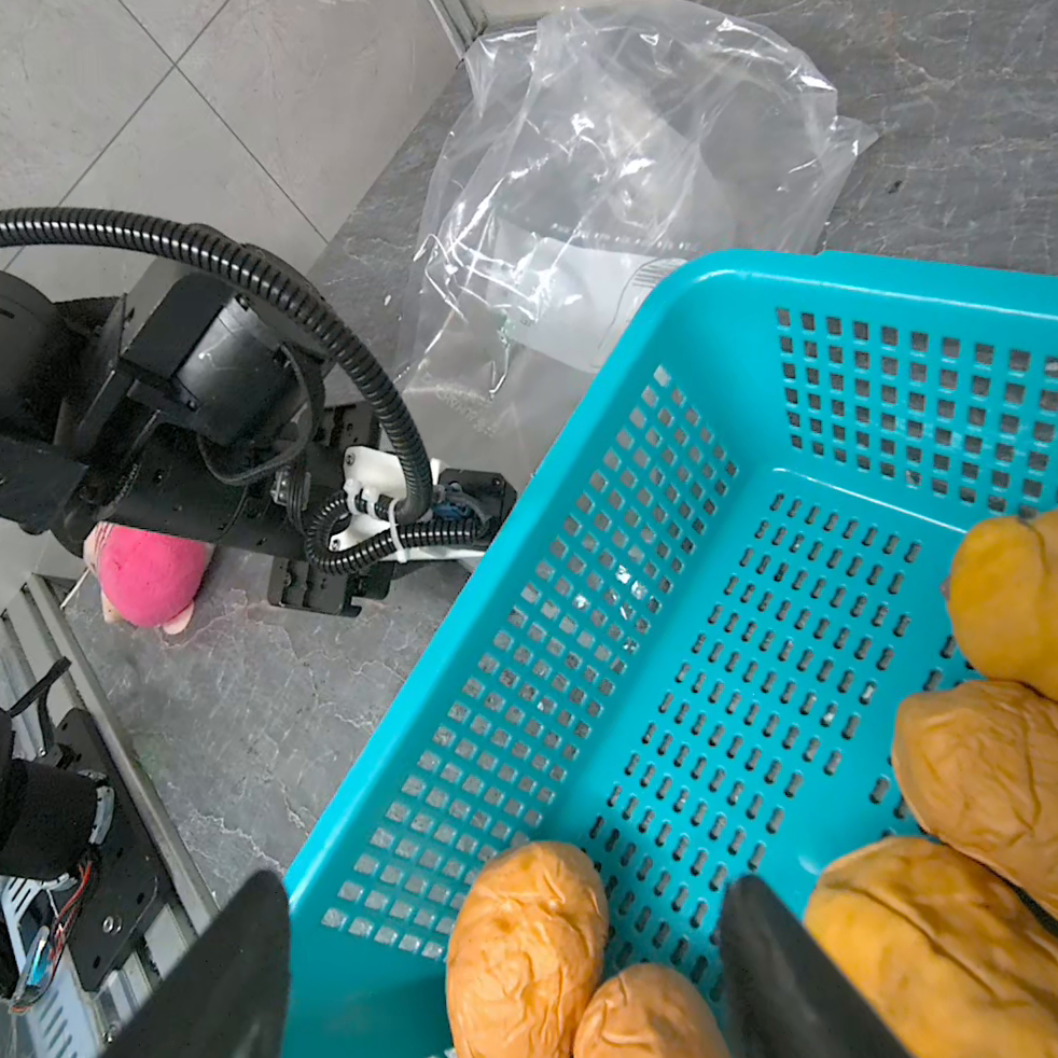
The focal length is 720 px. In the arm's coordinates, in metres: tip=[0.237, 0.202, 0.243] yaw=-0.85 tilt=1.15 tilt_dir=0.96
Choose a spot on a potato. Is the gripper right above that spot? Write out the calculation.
Potato: pixel (1006, 1017)
Spot straight below the gripper: (816, 999)
Error right in the image ≈ 0.056 m
Error up in the image ≈ -0.007 m
Image right, in the arm's axes = (cos(yaw), sin(yaw)) = (cos(-0.85), sin(-0.85)) = (0.660, -0.751)
Image up, in the arm's axes = (-sin(yaw), cos(yaw)) = (0.751, 0.660)
Move = error right × image right + error up × image up = 0.056 × (0.660, -0.751) + (-0.007) × (0.751, 0.660) = (0.032, -0.047) m
New position = tip + move = (0.237, 0.202) + (0.032, -0.047) = (0.269, 0.155) m
Length of the move = √(0.032² + (-0.047)²) = 0.057 m
Lined up (within 0.02 m)? 0.057 ≥ 0.02, so no
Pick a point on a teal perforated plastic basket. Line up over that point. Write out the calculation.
Teal perforated plastic basket: pixel (683, 649)
Spot straight below the gripper: (816, 999)
Error right in the image ≈ -0.030 m
Error up in the image ≈ 0.129 m
Image right, in the arm's axes = (cos(yaw), sin(yaw)) = (cos(-0.85), sin(-0.85)) = (0.660, -0.751)
Image up, in the arm's axes = (-sin(yaw), cos(yaw)) = (0.751, 0.660)
Move = error right × image right + error up × image up = -0.030 × (0.660, -0.751) + 0.129 × (0.751, 0.660) = (0.077, 0.108) m
New position = tip + move = (0.237, 0.202) + (0.077, 0.108) = (0.314, 0.310) m
Length of the move = √(0.077² + 0.108²) = 0.133 m
Already lined up (within 0.02 m)? 0.133 ≥ 0.02, so no
